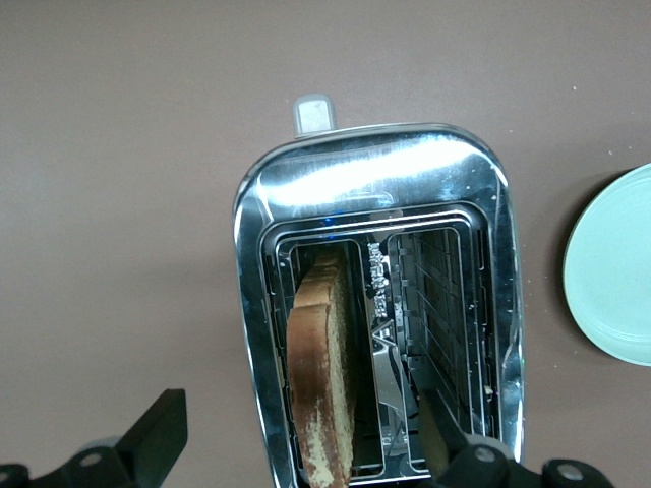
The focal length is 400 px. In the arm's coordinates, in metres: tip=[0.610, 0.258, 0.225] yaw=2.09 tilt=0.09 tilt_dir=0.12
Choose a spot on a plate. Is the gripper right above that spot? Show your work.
Plate: pixel (606, 266)
Spot straight below the gripper: (305, 387)
Gap right in the picture ≈ 0.275 m
Gap up in the picture ≈ 0.001 m
Picture right, in the arm's axes = (cos(yaw), sin(yaw)) = (cos(2.09), sin(2.09)) = (-0.496, 0.868)
Picture up, in the arm's axes = (-sin(yaw), cos(yaw)) = (-0.868, -0.496)
Move = gap right × picture right + gap up × picture up = 0.275 × (-0.496, 0.868) + 0.001 × (-0.868, -0.496) = (-0.137, 0.238) m
Goal = tip + move = (0.610, 0.258) + (-0.137, 0.238) = (0.473, 0.496) m
Length of the move = √((-0.137)² + 0.238²) = 0.275 m
Lined up (within 0.02 m)? 0.275 ≥ 0.02, so no
